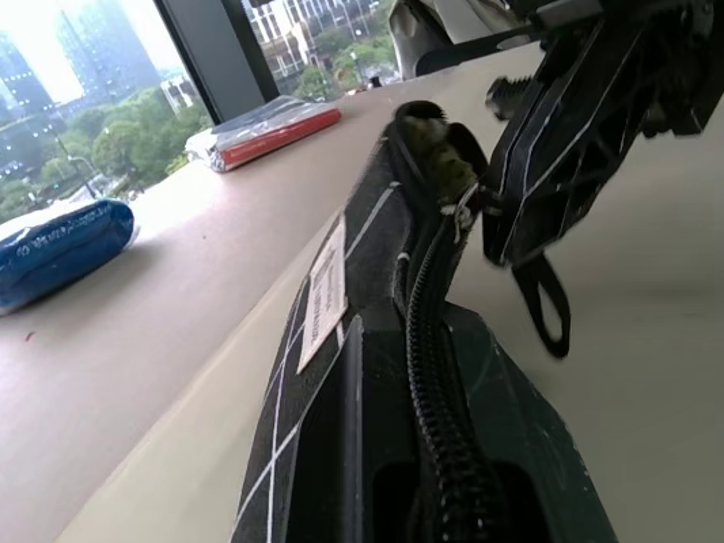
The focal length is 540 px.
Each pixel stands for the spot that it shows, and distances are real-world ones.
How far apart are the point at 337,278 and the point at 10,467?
8.94 inches

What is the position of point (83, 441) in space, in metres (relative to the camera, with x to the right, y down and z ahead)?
(-0.132, 0.081, 0.250)

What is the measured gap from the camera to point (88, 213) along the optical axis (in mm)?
482

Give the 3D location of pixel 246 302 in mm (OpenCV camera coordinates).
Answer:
(-69, 18, 318)

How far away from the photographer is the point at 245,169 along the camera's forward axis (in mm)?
610

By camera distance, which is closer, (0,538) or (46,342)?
(0,538)

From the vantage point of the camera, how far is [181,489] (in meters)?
0.20

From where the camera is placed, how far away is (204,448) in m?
0.21

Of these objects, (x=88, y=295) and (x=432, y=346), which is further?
(x=88, y=295)

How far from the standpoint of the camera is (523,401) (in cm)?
6.9

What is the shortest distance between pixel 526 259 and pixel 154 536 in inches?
6.14

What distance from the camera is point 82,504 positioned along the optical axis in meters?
0.21

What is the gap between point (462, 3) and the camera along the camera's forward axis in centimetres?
111.1

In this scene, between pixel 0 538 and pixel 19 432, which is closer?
pixel 0 538

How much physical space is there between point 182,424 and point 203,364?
0.04 meters

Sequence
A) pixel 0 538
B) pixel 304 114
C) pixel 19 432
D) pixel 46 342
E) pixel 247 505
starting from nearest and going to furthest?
pixel 247 505 < pixel 0 538 < pixel 19 432 < pixel 46 342 < pixel 304 114

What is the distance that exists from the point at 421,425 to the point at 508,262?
9.2 cm

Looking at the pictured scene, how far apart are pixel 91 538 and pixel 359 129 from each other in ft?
1.53

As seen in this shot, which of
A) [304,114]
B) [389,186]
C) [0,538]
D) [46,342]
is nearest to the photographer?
[389,186]

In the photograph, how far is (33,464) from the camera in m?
0.25

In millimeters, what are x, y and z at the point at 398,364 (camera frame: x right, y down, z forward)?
(5, 12, 72)

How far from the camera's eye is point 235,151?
62.0 cm

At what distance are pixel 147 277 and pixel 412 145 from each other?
33.2 centimetres
